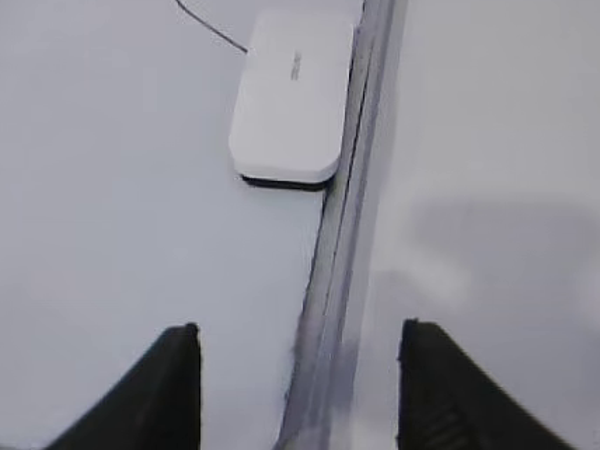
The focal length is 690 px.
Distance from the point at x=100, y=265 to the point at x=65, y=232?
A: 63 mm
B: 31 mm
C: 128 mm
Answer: B: 31 mm
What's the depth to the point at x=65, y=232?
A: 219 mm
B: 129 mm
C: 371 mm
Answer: C: 371 mm
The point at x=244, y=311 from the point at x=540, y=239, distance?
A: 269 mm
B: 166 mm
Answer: B: 166 mm
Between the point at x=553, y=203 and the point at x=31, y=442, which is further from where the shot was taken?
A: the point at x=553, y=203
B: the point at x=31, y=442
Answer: A: the point at x=553, y=203
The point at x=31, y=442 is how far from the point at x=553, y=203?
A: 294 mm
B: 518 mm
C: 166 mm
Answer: A: 294 mm
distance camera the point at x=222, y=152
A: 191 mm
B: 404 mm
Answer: B: 404 mm
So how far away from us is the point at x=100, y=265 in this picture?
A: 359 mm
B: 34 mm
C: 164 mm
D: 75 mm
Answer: A: 359 mm
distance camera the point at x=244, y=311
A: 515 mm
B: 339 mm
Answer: B: 339 mm
